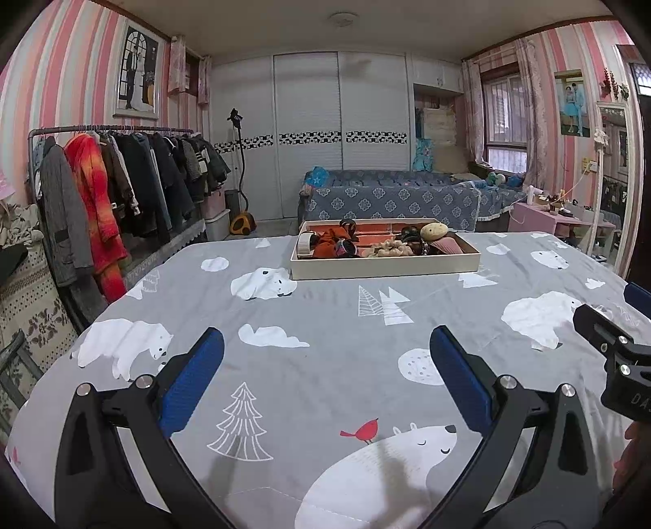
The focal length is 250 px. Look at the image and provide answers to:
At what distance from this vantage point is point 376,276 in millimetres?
403

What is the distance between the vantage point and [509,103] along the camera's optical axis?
86.90 inches

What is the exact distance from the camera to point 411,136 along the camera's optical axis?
328.7cm

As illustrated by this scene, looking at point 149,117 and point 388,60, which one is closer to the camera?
point 149,117

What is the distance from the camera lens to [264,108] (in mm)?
3069

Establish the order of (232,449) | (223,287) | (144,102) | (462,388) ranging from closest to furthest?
(462,388)
(232,449)
(223,287)
(144,102)

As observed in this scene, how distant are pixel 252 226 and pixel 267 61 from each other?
2.493 m

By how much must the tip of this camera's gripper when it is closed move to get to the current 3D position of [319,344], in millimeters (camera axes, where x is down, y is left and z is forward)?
(59, 6, 135)

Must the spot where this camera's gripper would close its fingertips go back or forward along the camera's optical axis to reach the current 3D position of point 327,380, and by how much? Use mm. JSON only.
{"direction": "forward", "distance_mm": 88}

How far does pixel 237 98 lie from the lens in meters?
2.958

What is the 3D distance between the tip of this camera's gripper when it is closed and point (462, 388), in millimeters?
78

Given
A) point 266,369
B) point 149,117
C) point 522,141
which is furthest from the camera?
point 522,141

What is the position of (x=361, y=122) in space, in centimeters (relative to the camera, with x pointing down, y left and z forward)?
(-196.4, -53.0, 321.1)

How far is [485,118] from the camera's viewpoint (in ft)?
8.869

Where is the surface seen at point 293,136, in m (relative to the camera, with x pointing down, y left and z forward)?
(-1.743, 0.443, 3.280)

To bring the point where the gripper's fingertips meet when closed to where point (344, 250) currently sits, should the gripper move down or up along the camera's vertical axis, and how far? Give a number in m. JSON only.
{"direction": "up", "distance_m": 0.050}

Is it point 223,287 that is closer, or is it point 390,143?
point 223,287

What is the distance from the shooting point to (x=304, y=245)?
45.2 centimetres

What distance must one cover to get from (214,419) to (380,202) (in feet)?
5.336

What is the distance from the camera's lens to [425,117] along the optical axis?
323.8cm

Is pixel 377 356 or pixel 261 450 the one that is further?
pixel 377 356

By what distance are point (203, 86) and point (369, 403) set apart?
3.905 m

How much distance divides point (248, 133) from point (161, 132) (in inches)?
66.89

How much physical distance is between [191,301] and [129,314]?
11.3 centimetres

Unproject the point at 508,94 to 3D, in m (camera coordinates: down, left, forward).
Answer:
(-2.232, -2.494, 2.150)

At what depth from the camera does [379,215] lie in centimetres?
166.9

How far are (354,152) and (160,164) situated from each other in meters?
2.688
